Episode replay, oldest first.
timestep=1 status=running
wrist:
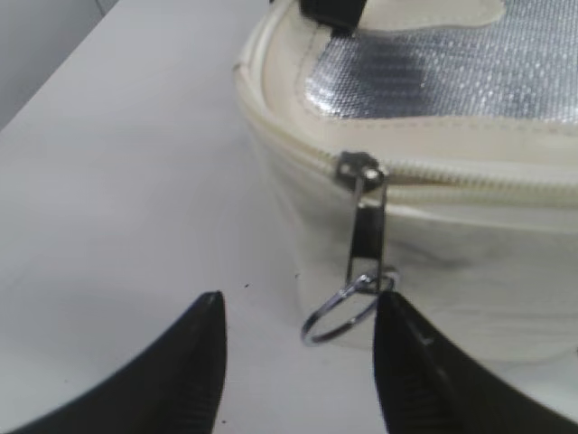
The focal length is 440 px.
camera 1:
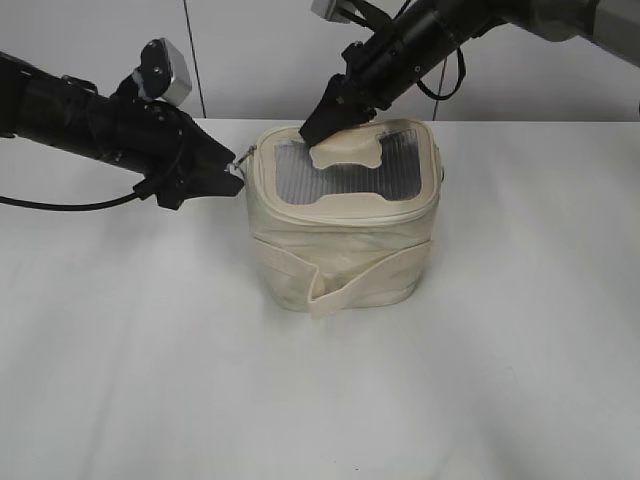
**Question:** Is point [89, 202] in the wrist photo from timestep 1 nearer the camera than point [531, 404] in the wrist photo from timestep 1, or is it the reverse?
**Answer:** The closer one is point [531, 404] in the wrist photo from timestep 1.

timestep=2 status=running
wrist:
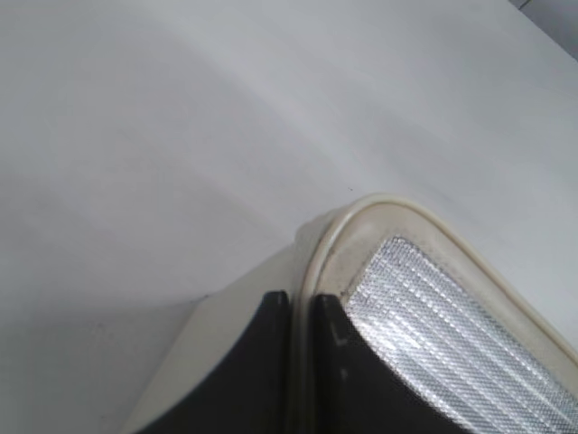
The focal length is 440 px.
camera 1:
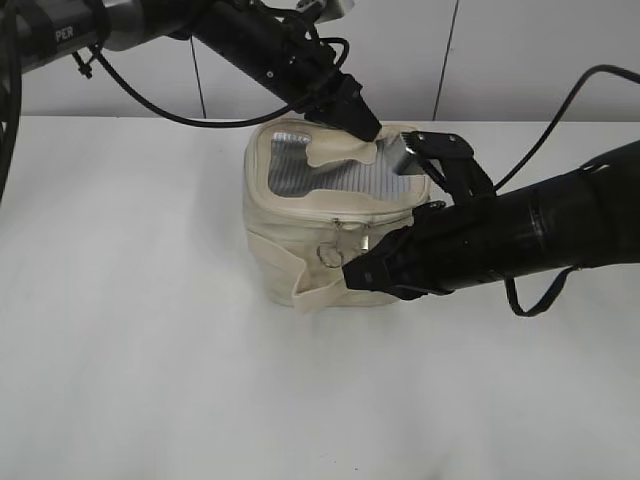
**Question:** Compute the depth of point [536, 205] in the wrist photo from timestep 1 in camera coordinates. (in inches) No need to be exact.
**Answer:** It's roughly 4 inches from the lens.

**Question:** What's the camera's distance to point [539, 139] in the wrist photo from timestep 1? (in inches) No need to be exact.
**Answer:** Close to 4 inches.

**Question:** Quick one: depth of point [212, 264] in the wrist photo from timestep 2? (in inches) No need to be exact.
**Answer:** Point [212, 264] in the wrist photo from timestep 2 sits about 10 inches away.

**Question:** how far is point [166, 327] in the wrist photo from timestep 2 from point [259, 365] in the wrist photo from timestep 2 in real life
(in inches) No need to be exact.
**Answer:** Approximately 7 inches.

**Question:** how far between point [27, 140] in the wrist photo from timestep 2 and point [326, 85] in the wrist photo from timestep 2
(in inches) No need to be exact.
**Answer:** Roughly 8 inches.

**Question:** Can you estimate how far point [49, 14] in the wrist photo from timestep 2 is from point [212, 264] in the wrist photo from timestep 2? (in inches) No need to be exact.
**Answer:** Estimated: 7 inches.

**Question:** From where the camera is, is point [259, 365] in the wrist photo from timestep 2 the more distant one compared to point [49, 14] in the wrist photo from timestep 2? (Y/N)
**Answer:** N

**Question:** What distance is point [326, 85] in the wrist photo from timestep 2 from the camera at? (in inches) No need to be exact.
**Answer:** Roughly 14 inches.

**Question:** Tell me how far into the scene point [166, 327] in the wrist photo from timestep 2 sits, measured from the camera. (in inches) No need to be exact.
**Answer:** Close to 9 inches.

